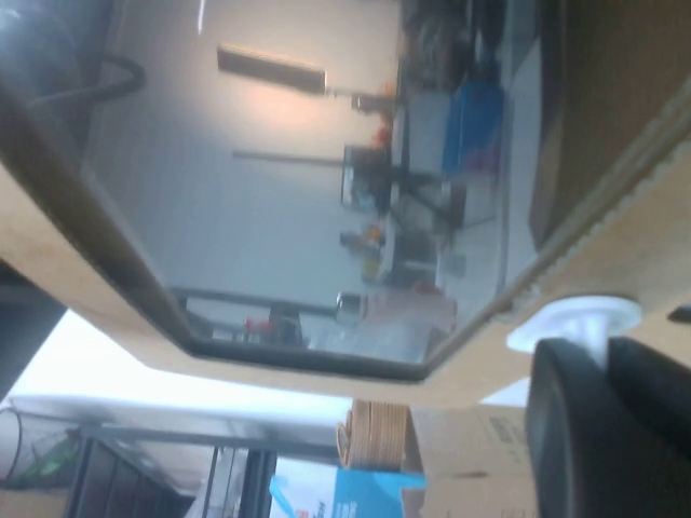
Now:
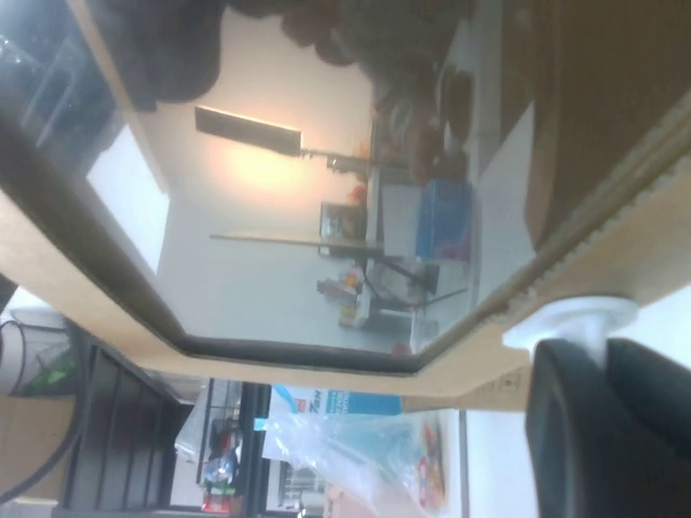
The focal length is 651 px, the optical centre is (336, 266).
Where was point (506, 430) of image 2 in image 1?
out of view
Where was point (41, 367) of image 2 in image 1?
[36, 457]
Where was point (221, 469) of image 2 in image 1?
out of view
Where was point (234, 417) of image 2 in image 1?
[235, 517]
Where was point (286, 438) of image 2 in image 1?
out of view
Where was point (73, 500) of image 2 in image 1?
out of view
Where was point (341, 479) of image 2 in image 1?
out of view
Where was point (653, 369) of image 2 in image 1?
on the gripper
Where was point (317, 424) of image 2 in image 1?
out of view
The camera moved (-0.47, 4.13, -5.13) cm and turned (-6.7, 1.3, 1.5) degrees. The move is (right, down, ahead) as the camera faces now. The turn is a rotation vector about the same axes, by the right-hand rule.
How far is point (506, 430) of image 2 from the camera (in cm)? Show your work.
Same point in image 1: out of view, so can't triangulate
Estimated depth ≈ 70.3 cm
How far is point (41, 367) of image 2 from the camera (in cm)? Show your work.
Same point in image 1: (36, 457)
Lens distortion: small
With the camera's turn undone = (36, 457) rotated by (6.7, -1.3, -1.5) degrees = (31, 386)
Disparity in y = 386 - 367 = 19 px
Pixels from centre = 386 - 266 = 120 px
Depth = (focal length * move down - pixels from centre * move ahead) / disparity = (651 * 4.13 - 120 * (-5.13)) / 19 = (2688.63 - (-615.6)) / 19 = 3304.23 / 19 = 173.9 cm
